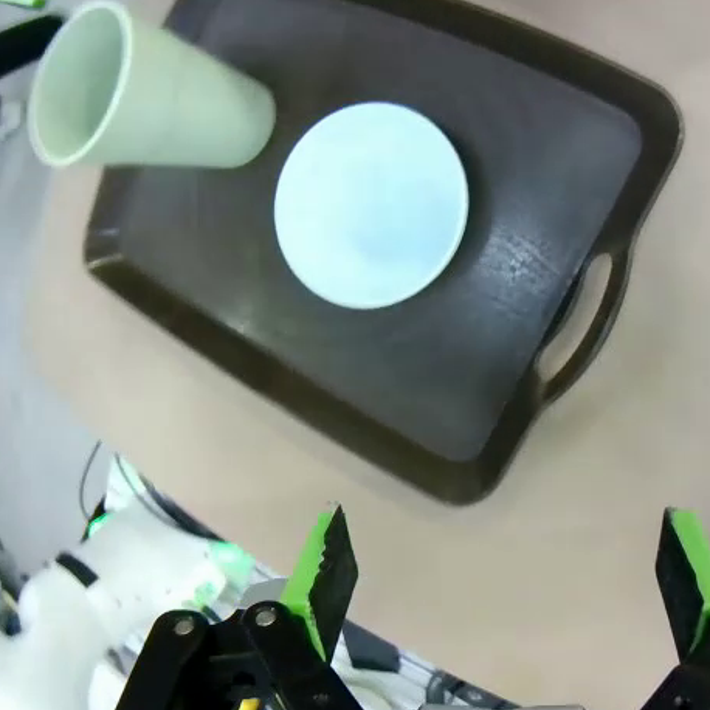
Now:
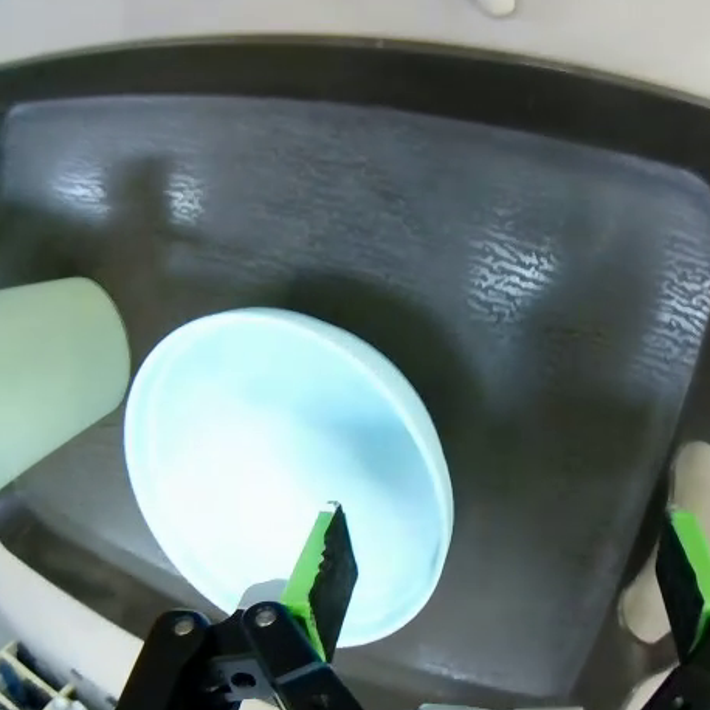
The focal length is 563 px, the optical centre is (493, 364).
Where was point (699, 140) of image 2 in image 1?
[630, 94]
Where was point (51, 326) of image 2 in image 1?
[243, 103]
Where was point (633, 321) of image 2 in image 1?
[578, 182]
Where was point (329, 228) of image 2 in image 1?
[430, 99]
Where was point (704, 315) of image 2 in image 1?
[617, 188]
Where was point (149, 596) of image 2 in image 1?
[203, 324]
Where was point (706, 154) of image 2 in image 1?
[633, 103]
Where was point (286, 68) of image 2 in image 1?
[433, 12]
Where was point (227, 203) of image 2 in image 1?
[374, 73]
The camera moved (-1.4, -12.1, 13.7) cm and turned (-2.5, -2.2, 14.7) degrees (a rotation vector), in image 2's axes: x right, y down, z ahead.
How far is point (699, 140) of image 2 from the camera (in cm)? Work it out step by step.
Same point in image 1: (630, 94)
Lens distortion: too large to triangulate
Estimated depth: about 14.9 cm
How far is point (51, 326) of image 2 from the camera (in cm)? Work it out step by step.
Same point in image 1: (243, 103)
Lens distortion: too large to triangulate
Estimated depth: about 17.3 cm
